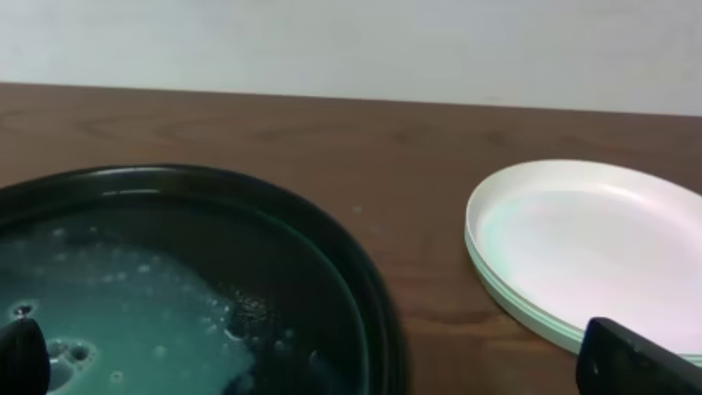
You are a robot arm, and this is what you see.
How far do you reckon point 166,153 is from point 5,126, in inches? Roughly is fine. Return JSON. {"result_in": 8}
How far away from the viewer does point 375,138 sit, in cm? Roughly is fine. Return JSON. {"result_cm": 53}
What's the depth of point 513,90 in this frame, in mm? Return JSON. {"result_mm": 590}
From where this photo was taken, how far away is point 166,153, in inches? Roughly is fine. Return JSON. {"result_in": 20}
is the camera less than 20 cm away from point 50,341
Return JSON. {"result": false}
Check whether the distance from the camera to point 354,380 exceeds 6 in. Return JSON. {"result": true}
